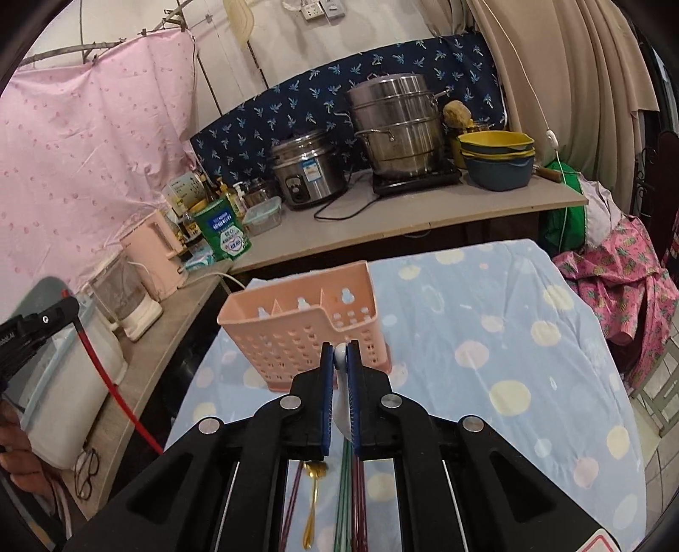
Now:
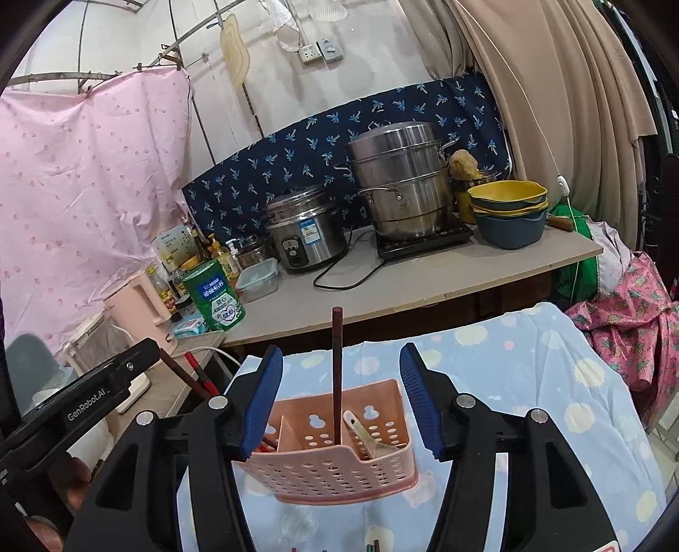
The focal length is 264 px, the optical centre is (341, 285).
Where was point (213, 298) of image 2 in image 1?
[222, 230]
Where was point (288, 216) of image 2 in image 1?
[291, 157]
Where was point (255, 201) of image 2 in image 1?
[260, 147]
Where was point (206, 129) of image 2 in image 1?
[212, 83]
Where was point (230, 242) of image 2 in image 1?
[237, 185]
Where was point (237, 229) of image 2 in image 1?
[243, 173]
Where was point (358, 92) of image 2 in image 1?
[359, 46]
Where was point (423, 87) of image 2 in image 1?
[422, 43]
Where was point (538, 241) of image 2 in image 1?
[524, 187]
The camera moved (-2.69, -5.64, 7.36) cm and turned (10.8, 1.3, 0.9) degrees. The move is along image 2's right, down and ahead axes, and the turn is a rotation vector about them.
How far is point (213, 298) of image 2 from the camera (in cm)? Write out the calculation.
Match in image 1: (222, 230)
Lens distortion: too large to triangulate
Depth ≈ 65.5 cm
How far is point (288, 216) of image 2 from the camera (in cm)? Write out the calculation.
Match in image 1: (291, 157)
Lens distortion: too large to triangulate
Depth ≈ 79.8 cm
